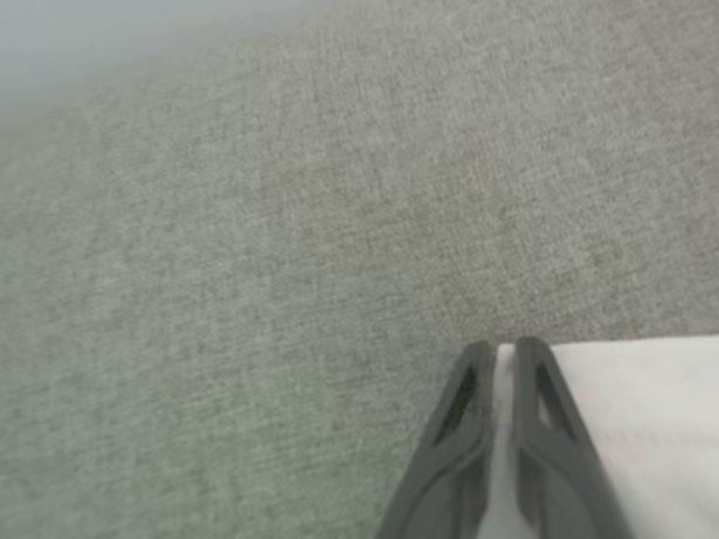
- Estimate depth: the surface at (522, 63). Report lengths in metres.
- I'd say 0.109 metres.
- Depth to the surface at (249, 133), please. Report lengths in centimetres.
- Depth: 12.1 centimetres.
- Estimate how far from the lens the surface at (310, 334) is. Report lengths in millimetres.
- Somewhere near 96 millimetres.
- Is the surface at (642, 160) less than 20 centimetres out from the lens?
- yes
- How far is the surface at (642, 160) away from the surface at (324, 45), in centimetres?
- Around 6.9 centimetres.
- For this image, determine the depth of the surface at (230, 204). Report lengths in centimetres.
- Close to 11.4 centimetres.
